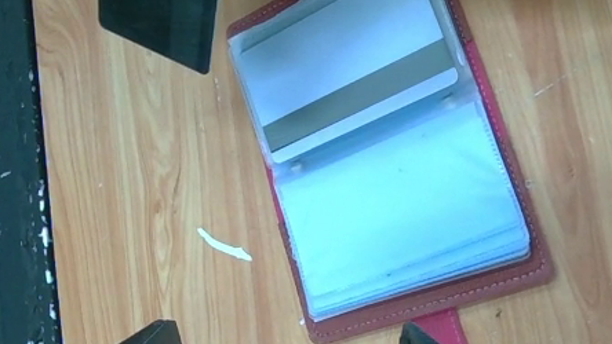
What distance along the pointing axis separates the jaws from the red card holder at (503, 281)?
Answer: 6.1 cm from the fingertips.
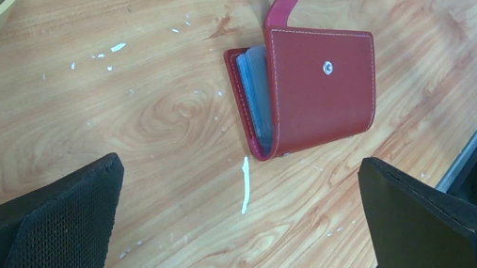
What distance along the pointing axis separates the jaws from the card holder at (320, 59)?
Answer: 11.4 cm from the fingertips.
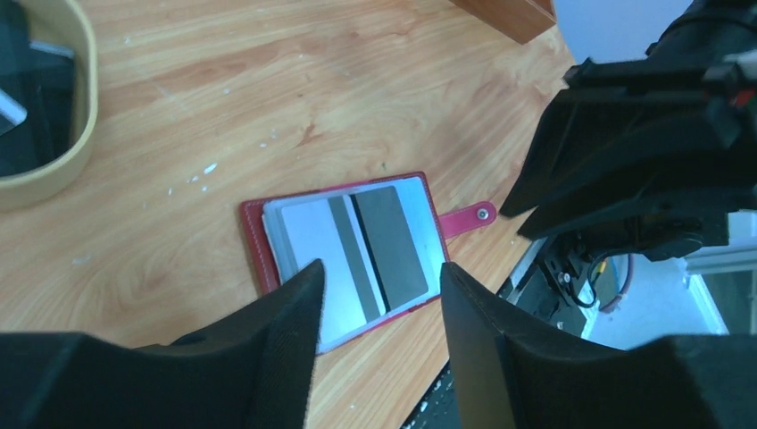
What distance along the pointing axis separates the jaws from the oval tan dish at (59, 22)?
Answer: 9.8 cm from the fingertips.
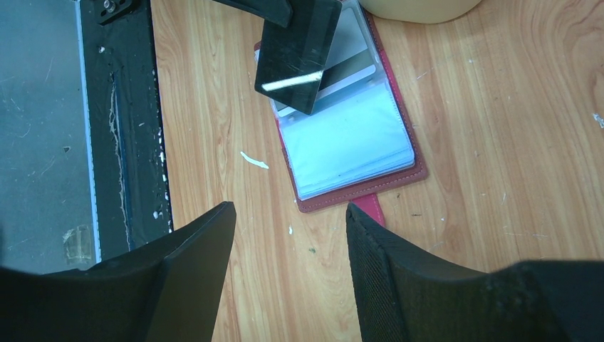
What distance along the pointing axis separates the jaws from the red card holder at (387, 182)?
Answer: 5.8 cm from the fingertips.
